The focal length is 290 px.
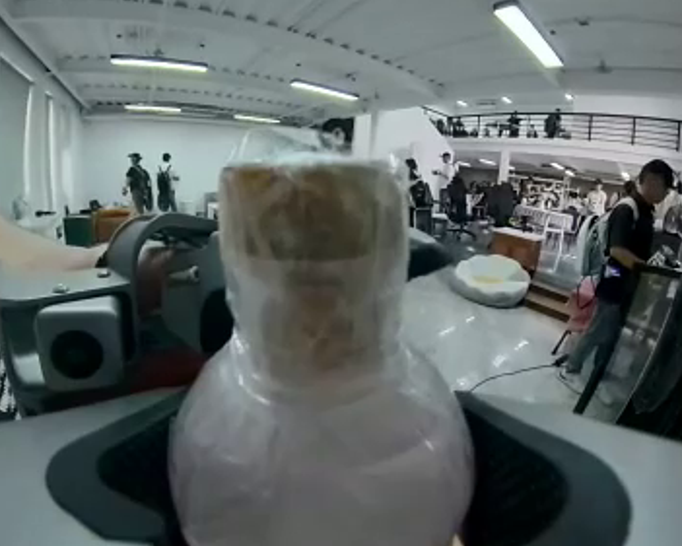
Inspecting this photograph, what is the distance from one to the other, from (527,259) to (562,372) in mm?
2088

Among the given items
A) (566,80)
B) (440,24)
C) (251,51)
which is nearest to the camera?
(440,24)

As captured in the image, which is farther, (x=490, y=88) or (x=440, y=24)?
(x=490, y=88)

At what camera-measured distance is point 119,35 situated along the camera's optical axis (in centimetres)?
254.0

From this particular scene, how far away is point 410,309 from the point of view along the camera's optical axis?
10.497ft

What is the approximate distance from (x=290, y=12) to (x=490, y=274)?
12.950ft

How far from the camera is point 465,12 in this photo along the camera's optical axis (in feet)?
7.12

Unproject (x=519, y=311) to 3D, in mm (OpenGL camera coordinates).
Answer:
(2154, -487, -3274)

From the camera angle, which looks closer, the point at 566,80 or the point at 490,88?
the point at 566,80

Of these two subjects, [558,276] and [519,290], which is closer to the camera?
[519,290]

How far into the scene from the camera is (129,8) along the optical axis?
1884 millimetres

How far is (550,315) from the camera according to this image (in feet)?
10.44

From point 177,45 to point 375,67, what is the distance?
2.92m

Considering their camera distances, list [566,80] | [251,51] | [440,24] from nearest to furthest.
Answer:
[440,24] < [566,80] < [251,51]

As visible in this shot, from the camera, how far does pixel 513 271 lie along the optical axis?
3593mm

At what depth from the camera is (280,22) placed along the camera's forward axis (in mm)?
2655

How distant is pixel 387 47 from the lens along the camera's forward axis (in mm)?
3241

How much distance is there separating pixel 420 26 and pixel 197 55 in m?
3.29

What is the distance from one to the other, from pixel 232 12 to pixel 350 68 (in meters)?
2.27

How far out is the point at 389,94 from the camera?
524.3cm

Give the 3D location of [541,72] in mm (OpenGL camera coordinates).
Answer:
(2817, 2722, -3143)

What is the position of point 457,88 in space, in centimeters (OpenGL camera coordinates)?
(202.3, 312.1, -433.0)

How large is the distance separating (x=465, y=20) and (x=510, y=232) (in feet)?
9.25
